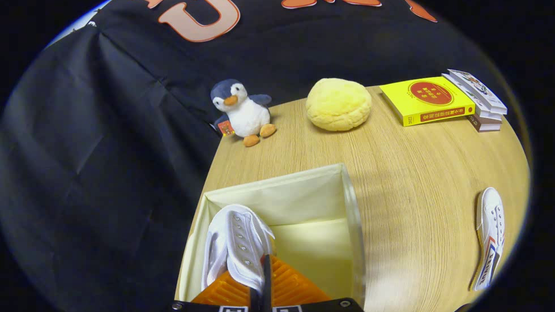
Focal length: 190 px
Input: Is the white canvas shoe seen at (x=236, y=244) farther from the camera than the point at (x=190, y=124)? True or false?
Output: false
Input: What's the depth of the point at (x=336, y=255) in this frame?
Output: I'd say 9.2 inches.
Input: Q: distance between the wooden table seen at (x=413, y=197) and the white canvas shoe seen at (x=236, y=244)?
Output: Looks like 12.8 inches.
